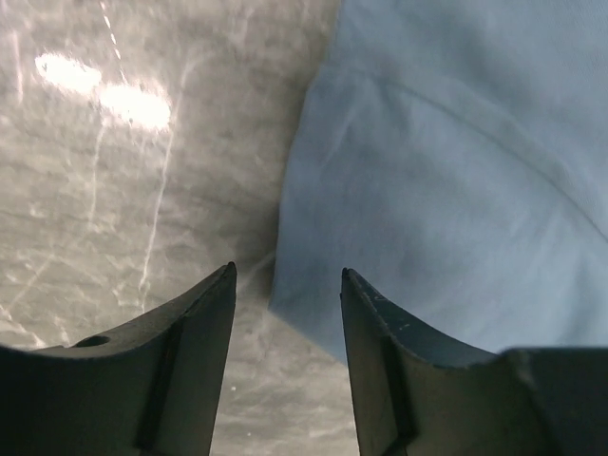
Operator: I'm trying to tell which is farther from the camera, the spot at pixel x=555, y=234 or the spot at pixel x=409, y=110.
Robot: the spot at pixel x=555, y=234
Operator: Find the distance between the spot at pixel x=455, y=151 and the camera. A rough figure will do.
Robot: 14 centimeters
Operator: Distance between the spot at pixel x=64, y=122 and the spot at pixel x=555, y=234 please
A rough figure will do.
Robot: 21 centimeters
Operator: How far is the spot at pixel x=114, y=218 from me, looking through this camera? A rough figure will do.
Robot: 14 centimeters
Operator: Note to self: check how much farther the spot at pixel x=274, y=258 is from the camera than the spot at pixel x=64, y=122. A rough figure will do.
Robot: 4 centimeters
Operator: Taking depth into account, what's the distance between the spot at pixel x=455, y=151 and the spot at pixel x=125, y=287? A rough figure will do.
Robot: 15 centimeters
